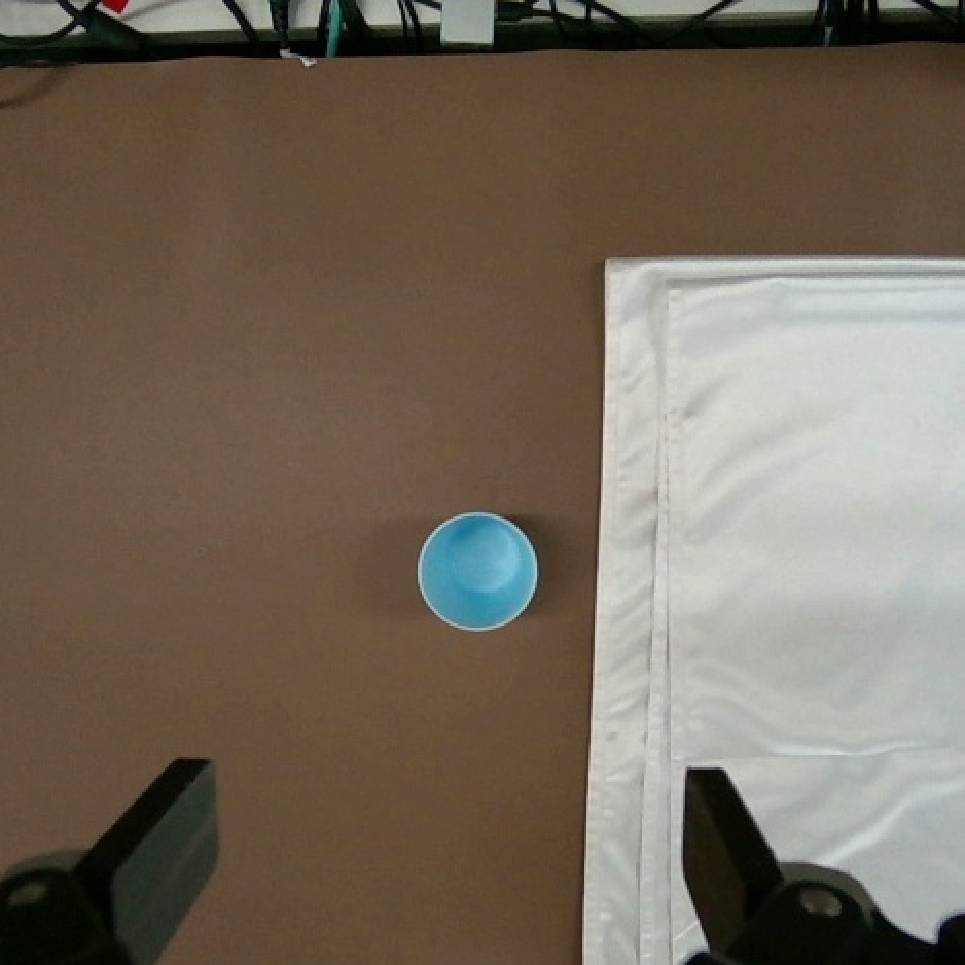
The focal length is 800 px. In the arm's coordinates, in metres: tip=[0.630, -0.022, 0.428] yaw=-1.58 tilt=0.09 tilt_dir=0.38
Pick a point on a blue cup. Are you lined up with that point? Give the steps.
Blue cup: pixel (476, 564)
Spot straight below the gripper: (509, 582)
Offset right in the picture ≈ -0.025 m
Offset up in the picture ≈ 0.014 m
Picture right, in the arm's axes = (cos(yaw), sin(yaw)) = (cos(-1.58), sin(-1.58)) = (-0.009, -1.000)
Picture up, in the arm's axes = (-sin(yaw), cos(yaw)) = (1.000, -0.009)
Move = offset right · picture right + offset up · picture up = -0.025 · (-0.009, -1.000) + 0.014 · (1.000, -0.009) = (0.014, 0.025) m
Goal = tip + move = (0.630, -0.022) + (0.014, 0.025) = (0.644, 0.003) m
Length of the move = √(0.014² + 0.025²) = 0.029 m
Lined up (within 0.02 m)? 0.029 ≥ 0.02, so no
